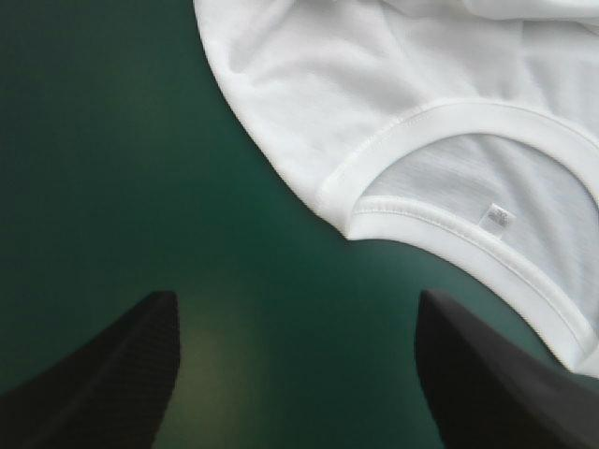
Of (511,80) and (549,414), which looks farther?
(511,80)

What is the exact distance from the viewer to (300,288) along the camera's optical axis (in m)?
0.283

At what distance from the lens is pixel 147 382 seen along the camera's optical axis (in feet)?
0.321

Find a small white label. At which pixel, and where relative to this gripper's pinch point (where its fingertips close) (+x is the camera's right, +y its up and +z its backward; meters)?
(496, 218), offset (0.113, 0.022, -0.146)

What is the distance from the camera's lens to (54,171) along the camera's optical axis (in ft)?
1.066

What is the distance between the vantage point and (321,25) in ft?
1.004

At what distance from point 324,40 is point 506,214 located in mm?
157

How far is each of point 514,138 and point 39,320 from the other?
0.320 m

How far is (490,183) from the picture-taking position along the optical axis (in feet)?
0.883

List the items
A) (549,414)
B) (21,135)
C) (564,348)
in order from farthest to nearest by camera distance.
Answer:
(21,135), (564,348), (549,414)

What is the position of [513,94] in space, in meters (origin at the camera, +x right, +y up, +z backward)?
(0.128, 0.064, -0.275)

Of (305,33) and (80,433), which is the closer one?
(80,433)

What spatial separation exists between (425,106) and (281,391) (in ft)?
0.626

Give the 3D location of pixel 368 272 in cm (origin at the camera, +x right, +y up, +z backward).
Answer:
(4.3, -4.3, -27.8)

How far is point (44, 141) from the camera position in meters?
0.330

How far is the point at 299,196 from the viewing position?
0.932 ft

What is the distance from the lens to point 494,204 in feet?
0.878

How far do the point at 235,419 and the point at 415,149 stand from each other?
0.634 feet
